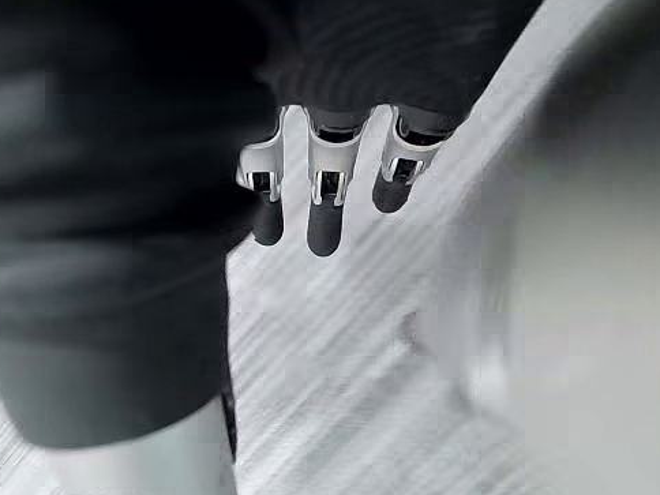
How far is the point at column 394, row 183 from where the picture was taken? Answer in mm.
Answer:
Looks like 169 millimeters.
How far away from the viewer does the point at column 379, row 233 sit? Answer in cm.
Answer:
Around 55.0 centimeters.
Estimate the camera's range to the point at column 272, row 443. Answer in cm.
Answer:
Its depth is about 53.4 centimeters.
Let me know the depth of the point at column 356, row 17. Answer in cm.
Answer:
About 7.3 centimeters.
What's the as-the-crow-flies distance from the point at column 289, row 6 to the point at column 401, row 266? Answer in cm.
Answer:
My estimate is 48.4 centimeters.
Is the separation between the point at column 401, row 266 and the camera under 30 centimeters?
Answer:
nope
